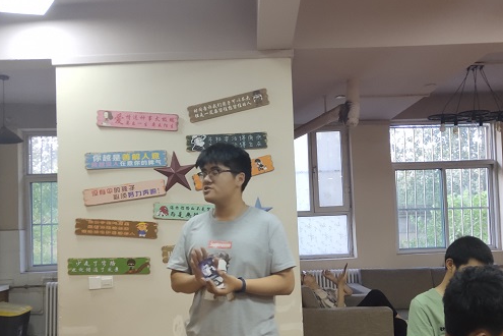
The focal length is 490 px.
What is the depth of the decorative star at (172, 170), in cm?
355.7
